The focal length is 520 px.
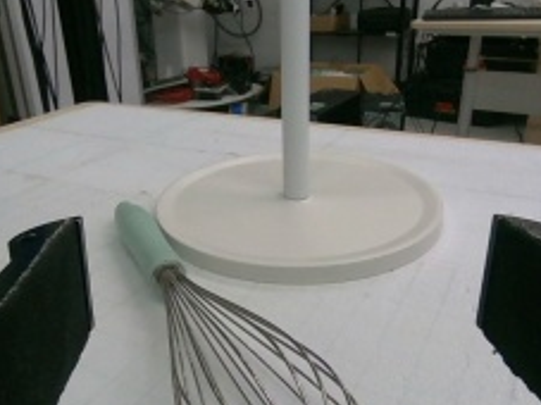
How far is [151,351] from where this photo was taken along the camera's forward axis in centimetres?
24.6

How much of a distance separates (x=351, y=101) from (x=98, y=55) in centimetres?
92.6

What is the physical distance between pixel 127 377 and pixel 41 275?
17.4 centimetres

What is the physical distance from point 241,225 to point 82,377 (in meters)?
0.151

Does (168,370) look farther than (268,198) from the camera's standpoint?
No

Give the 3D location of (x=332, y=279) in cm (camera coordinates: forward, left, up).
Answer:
(30.0, -3.5, -4.5)

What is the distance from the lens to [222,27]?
3.541 metres

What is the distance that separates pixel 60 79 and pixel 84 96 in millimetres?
94

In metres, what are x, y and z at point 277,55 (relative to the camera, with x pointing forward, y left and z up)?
(3.506, -0.039, 0.972)

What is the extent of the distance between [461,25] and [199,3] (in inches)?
70.35

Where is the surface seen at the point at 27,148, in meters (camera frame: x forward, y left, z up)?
(0.565, 0.274, 0.060)

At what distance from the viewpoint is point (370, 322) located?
10.49 inches

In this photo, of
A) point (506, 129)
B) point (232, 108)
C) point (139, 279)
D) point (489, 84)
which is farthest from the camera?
point (232, 108)

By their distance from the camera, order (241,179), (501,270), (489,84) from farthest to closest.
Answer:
(489,84) → (241,179) → (501,270)

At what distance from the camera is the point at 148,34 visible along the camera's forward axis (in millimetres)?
3184

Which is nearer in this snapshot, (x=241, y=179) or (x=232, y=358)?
(x=232, y=358)

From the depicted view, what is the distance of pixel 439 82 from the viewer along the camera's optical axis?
285.5cm

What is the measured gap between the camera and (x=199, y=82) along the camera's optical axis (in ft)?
10.052

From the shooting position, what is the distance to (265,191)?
0.399m

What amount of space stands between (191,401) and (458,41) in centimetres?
284.8

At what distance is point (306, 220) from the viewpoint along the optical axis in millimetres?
350

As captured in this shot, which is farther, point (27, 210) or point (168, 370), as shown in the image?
point (27, 210)

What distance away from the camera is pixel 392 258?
30.9cm
